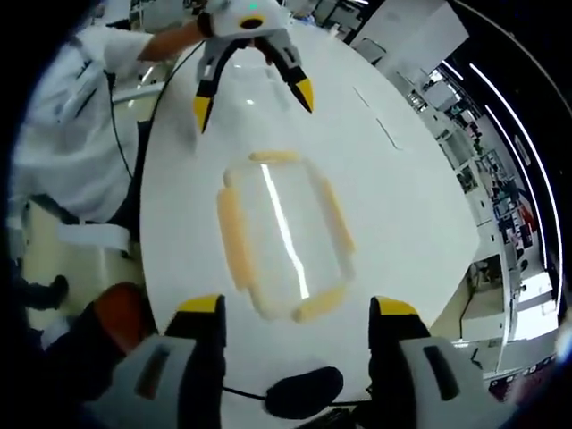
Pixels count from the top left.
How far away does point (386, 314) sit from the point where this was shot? 7.8 cm.
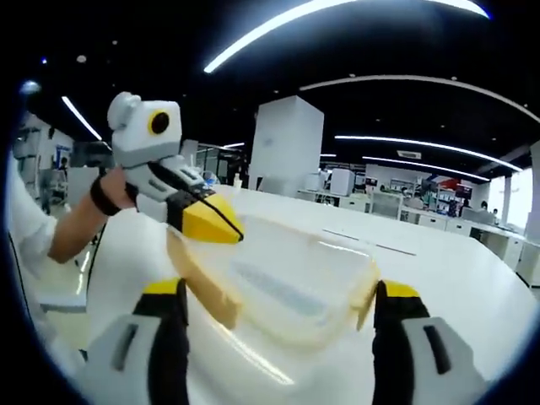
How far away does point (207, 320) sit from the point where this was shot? 13.7 cm.
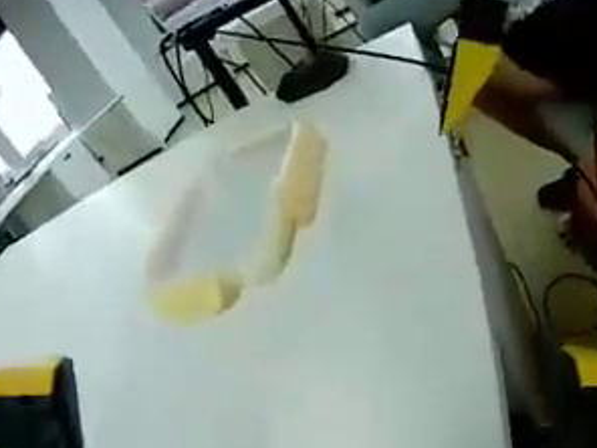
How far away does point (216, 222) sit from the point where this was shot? 37.0 cm.
